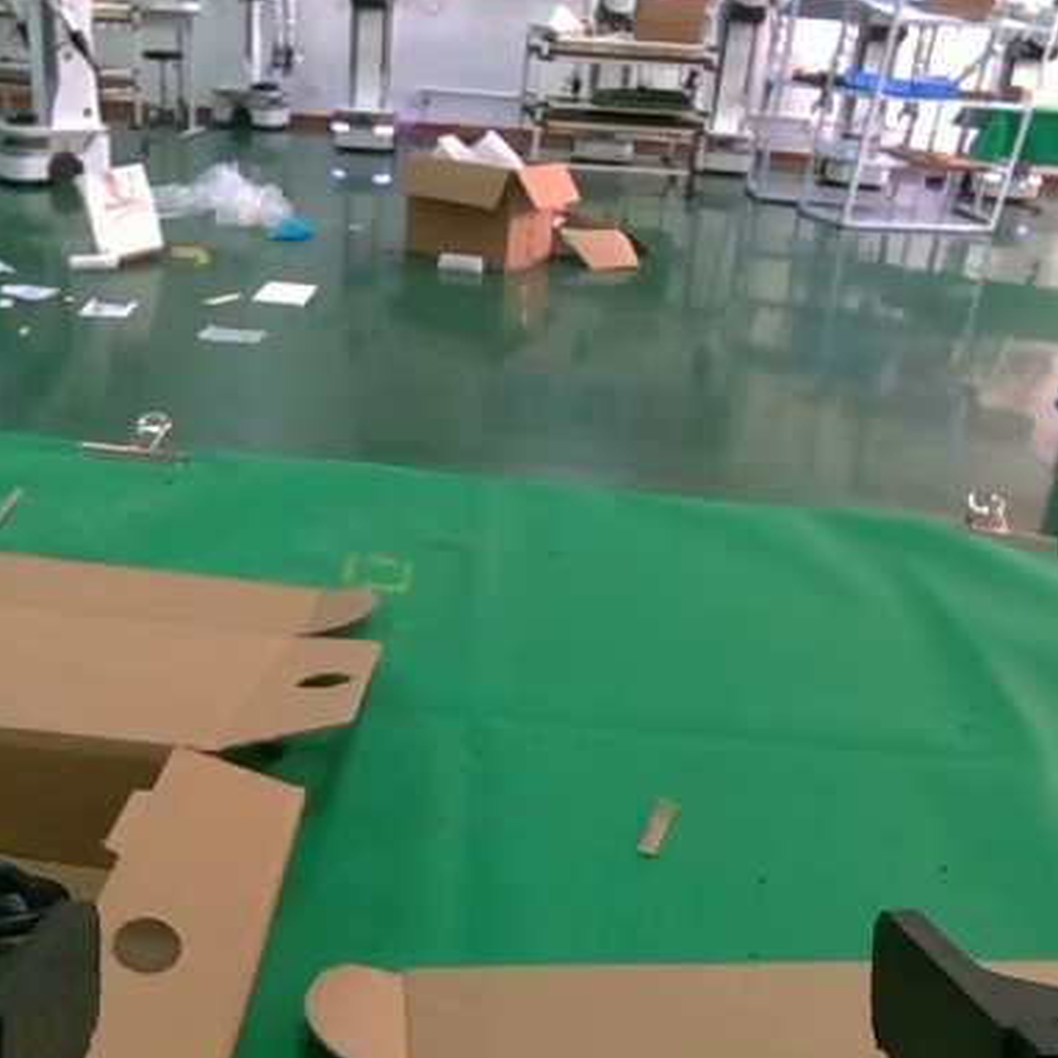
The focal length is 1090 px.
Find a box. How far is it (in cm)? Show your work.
Pixel: (486, 211)
Edge pixels: (409, 207), (553, 219)
Apparent size = sqrt((553 - 409)^2 + (219 - 207)^2) = 144 px
Physical size ≈ 55.2 cm
Distance = focal length * physical size / apparent size = 1090 * 55.2 / 144 = 417.8 cm
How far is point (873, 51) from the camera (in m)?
4.794
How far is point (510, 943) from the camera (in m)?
0.388
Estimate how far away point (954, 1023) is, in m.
0.131
